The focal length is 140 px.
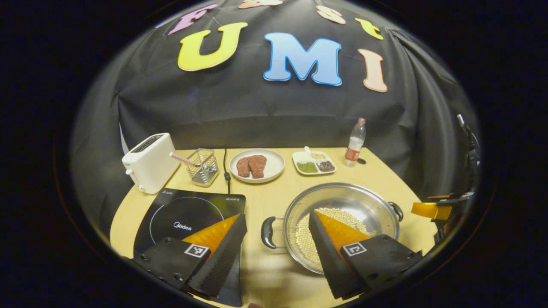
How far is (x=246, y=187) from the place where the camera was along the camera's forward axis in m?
0.451

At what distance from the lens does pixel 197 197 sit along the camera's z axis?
1.058 ft

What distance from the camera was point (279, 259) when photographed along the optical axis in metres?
0.224

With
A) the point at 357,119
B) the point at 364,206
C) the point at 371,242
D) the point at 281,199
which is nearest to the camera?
the point at 371,242

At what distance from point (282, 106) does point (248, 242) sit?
1.913 ft

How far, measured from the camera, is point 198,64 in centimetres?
40.7

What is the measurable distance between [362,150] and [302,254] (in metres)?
0.694

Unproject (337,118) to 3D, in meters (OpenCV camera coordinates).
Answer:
(0.310, -0.214, 0.596)

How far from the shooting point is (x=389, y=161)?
0.754 metres

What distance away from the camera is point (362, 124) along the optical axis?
1.485 feet

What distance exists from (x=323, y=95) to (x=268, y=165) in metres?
0.438

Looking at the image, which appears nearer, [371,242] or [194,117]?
[371,242]

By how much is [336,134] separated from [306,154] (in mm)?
221

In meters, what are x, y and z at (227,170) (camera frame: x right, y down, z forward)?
(-0.189, 0.066, 0.531)

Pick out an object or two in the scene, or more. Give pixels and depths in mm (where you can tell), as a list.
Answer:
- white toaster (148, 162)
- black induction cooktop (184, 214): 261 mm
- steel pot (342, 199): 334 mm
- divided dish (314, 162): 543 mm
- water bottle (355, 143)
- wire basket (201, 167)

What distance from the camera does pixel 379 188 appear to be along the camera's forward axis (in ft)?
1.308

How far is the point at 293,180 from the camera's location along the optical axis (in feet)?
1.564

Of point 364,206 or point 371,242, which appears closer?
point 371,242
